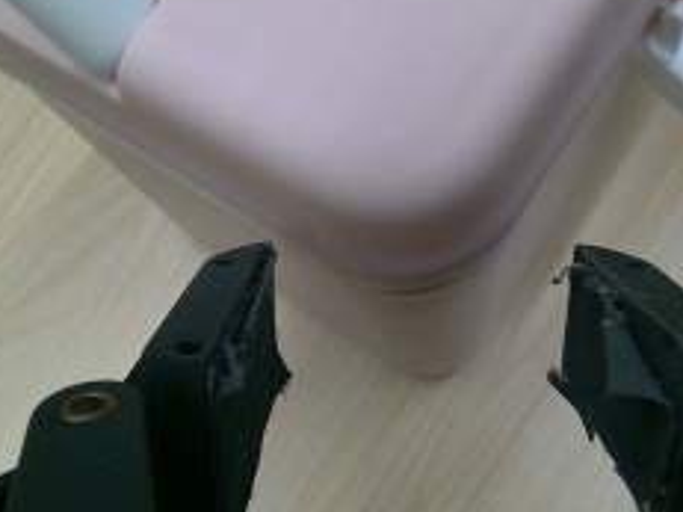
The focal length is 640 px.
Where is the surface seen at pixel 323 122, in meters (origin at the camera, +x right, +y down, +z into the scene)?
(-0.003, -0.025, 0.123)

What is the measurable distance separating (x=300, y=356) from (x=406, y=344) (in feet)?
0.249

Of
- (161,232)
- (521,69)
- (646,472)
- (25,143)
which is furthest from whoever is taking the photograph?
(25,143)

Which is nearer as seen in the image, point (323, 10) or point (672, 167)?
point (323, 10)

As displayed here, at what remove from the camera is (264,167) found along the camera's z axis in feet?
0.413

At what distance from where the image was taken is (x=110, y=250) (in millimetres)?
288

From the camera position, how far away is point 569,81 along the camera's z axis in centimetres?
12.6

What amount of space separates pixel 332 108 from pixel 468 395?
5.86 inches

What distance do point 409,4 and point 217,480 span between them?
10.0 cm

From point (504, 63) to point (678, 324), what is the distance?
0.065 m

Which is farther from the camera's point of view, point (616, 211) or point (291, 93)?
point (616, 211)

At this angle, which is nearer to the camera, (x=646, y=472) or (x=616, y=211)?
(x=646, y=472)

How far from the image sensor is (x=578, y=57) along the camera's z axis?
4.97 inches

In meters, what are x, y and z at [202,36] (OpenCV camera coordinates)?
(-0.029, -0.046, 0.136)

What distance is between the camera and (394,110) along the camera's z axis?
122 millimetres

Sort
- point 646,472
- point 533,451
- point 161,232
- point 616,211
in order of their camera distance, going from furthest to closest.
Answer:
point 161,232
point 616,211
point 533,451
point 646,472

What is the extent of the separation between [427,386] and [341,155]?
144 millimetres

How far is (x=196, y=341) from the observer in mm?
77

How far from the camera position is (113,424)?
0.068m

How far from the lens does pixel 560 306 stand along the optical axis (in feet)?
0.803

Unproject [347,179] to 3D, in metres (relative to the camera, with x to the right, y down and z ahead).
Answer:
(0.001, -0.014, 0.119)

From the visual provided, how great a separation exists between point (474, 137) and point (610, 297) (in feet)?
0.140

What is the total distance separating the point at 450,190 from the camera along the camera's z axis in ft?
0.384
